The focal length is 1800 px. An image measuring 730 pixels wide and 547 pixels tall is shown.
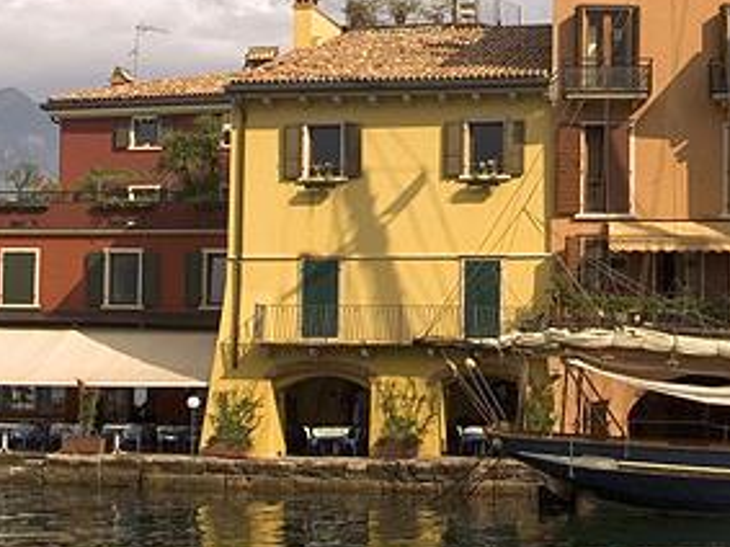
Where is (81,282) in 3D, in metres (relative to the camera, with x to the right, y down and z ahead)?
(-4.77, 0.15, 30.18)

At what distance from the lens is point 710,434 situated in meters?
24.9

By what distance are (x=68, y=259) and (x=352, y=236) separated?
575 centimetres

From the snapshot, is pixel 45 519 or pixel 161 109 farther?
pixel 161 109

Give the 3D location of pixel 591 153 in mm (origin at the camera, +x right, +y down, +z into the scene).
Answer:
(3323, -1758, 26646)

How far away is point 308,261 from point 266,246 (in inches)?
28.4

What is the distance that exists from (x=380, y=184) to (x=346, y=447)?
396 cm

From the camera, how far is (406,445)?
26.0 m

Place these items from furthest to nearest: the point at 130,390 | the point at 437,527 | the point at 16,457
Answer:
1. the point at 130,390
2. the point at 16,457
3. the point at 437,527

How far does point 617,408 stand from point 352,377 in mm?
3966

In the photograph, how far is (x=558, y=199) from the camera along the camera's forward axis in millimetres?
26542

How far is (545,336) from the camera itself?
21.9 m

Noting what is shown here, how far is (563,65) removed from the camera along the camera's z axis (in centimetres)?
2661

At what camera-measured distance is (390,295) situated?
26.8 meters

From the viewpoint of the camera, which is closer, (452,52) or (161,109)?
(452,52)

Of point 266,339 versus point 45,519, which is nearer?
point 45,519

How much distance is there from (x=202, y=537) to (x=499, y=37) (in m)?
12.3

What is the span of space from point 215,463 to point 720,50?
941 cm

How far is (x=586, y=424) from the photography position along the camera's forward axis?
2511 centimetres

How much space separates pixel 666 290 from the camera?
26080 mm

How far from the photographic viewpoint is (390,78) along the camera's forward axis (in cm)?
2672

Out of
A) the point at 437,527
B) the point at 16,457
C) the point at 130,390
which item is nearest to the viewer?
the point at 437,527

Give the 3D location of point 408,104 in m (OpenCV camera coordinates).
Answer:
(0.65, -2.52, 26.96)
